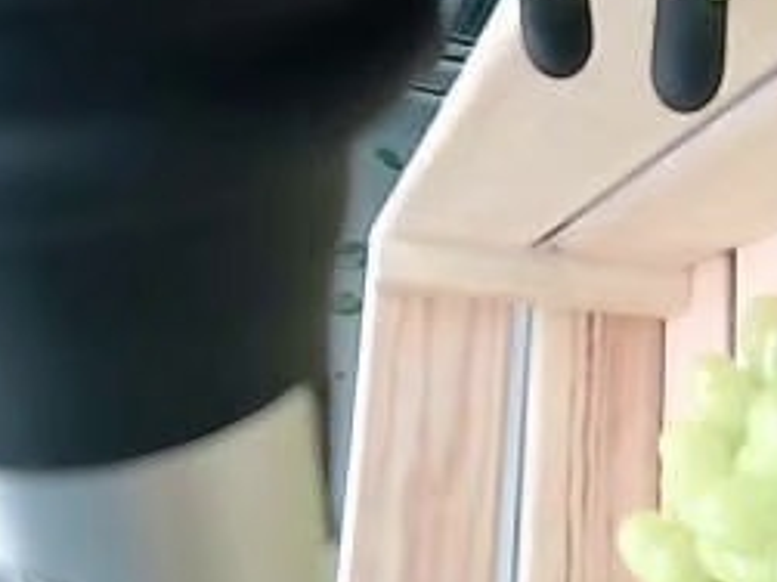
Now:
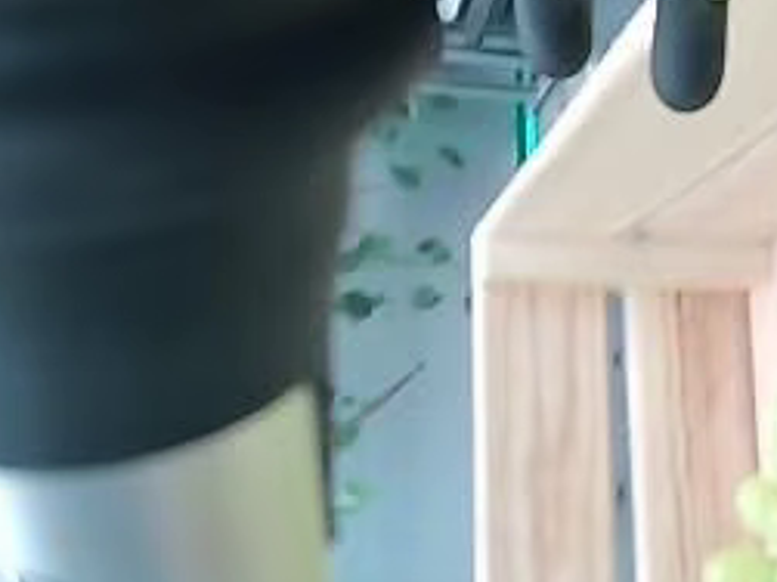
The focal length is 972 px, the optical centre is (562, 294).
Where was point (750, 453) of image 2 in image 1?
[652, 492]
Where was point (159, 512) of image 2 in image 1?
on the gripper
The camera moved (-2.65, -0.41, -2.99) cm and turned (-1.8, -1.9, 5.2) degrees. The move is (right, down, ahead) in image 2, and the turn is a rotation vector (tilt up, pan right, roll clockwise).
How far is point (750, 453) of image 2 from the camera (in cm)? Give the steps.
In image 1: (652, 492)
Lens distortion: small
With the camera's turn undone = (652, 492) rotated by (1.8, 1.9, -5.2) degrees = (700, 451)
Shift in x = 700 - 750 = -50 px
Pixels from centre = 700 - 562 = 138 px
Depth = (focal length * move right - pixels from centre * move ahead) / shift = (972 * (-2.65) - 138 * (-2.99)) / (-50) = (-2575.8 - (-412.62)) / (-50) = -2163.18 / (-50) = 43.3 cm
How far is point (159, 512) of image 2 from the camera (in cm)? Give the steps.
In image 1: it moves with the camera, so can't triangulate
Depth by eye ≈ 6.3 cm
